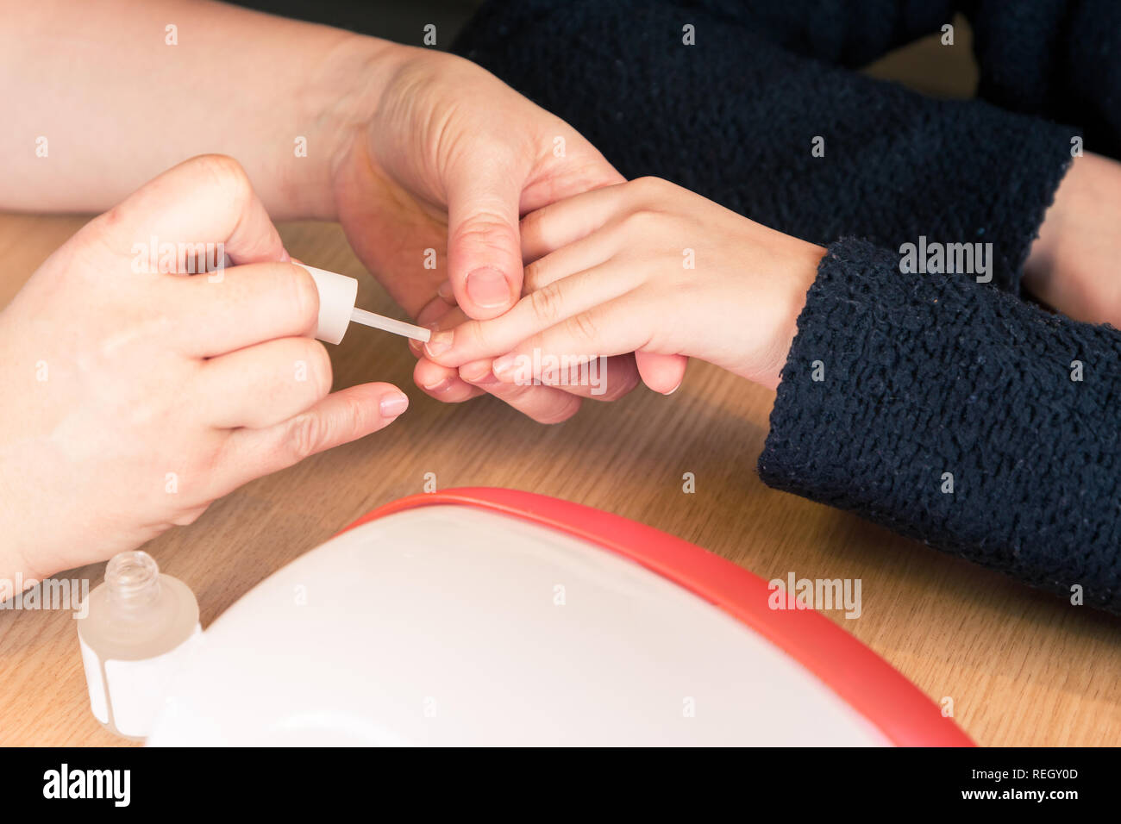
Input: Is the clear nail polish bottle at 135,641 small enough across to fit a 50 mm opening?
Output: Yes
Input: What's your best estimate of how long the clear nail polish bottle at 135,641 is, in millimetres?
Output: Estimated 55 mm.
